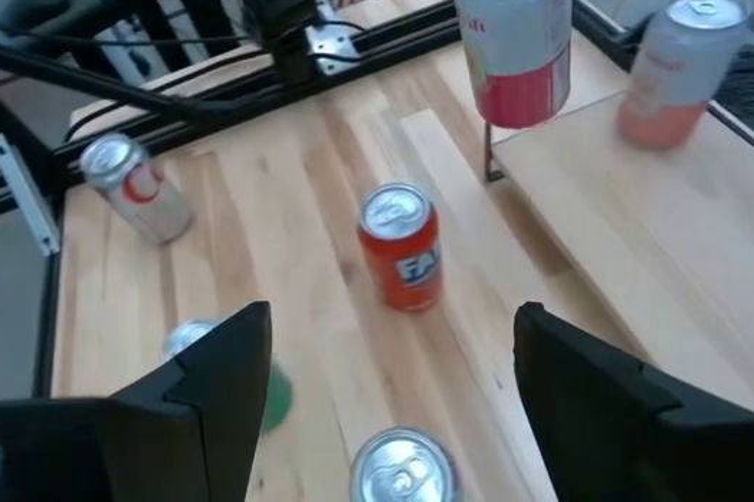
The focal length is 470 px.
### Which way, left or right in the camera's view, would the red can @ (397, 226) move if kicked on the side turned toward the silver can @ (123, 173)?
Right

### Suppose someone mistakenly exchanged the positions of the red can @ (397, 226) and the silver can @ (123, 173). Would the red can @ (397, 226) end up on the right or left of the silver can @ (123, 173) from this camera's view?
Left

